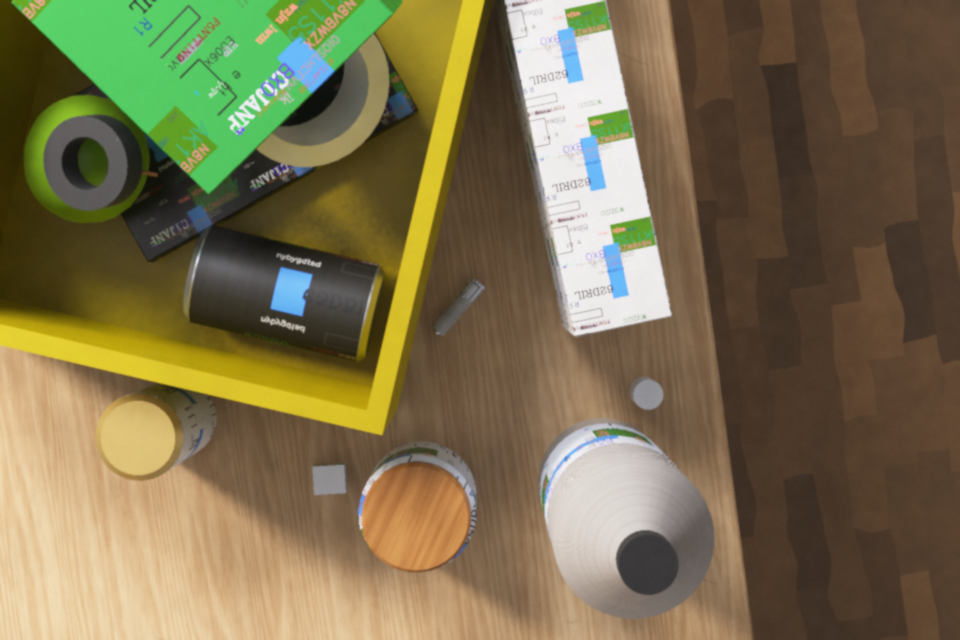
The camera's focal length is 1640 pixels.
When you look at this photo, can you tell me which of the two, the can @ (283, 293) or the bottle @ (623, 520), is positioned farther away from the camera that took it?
can
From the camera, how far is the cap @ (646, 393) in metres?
1.090
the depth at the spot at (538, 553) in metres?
1.125
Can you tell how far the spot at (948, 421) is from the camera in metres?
1.908
